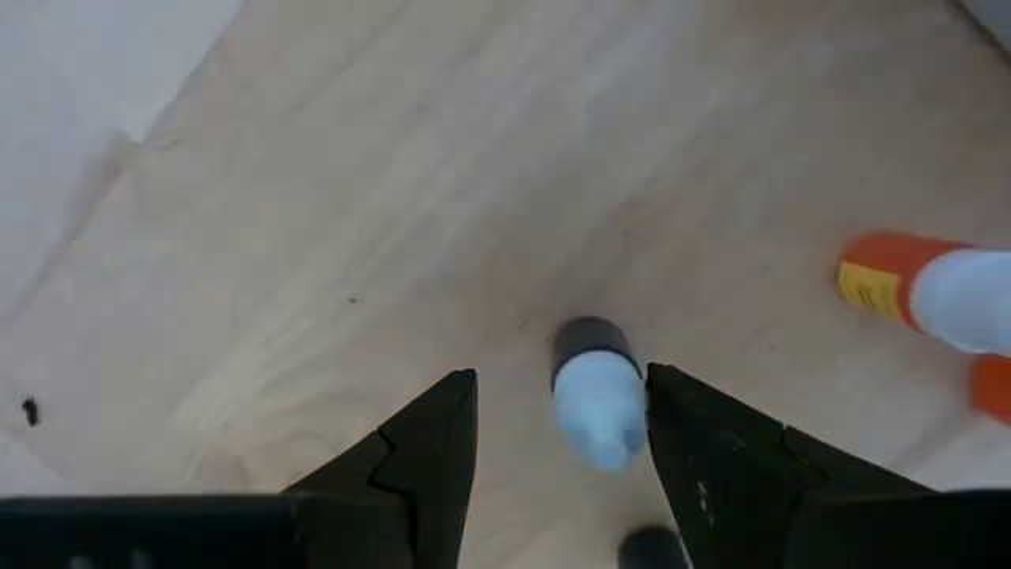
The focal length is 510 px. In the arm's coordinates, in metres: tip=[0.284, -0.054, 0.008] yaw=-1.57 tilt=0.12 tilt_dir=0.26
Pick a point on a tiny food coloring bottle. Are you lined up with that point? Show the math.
Tiny food coloring bottle: pixel (597, 394)
Where the gripper would land: (557, 378)
Gap right in the picture ≈ 0.006 m
Gap up in the picture ≈ 0.006 m (measured in the arm's xy plane; from this camera angle, the point appears below the landing spot)
Picture right, in the arm's axes = (cos(yaw), sin(yaw)) = (cos(-1.57), sin(-1.57)) = (0.001, -1.000)
Picture up, in the arm's axes = (-sin(yaw), cos(yaw)) = (1.000, 0.001)
Move = gap right × picture right + gap up × picture up = 0.006 × (0.001, -1.000) + 0.006 × (1.000, 0.001) = (0.006, -0.006) m
Goal = tip + move = (0.284, -0.054) + (0.006, -0.006) = (0.290, -0.060) m
Distance to move = √(0.006² + (-0.006)²) = 0.008 m
Lined up (within 0.02 m)? 0.008 < 0.02, so yes
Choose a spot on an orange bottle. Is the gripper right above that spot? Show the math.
Orange bottle: pixel (926, 293)
Where the gripper would land: (557, 378)
Gap right in the picture ≈ 0.063 m
Gap up in the picture ≈ 0.023 m
Picture right, in the arm's axes = (cos(yaw), sin(yaw)) = (cos(-1.57), sin(-1.57)) = (0.001, -1.000)
Picture up, in the arm's axes = (-sin(yaw), cos(yaw)) = (1.000, 0.001)
Move = gap right × picture right + gap up × picture up = 0.063 × (0.001, -1.000) + 0.023 × (1.000, 0.001) = (0.023, -0.063) m
Goal = tip + move = (0.284, -0.054) + (0.023, -0.063) = (0.307, -0.117) m
Distance to move = √(0.023² + (-0.063)²) = 0.067 m
Lined up (within 0.02 m)? 0.067 ≥ 0.02, so no
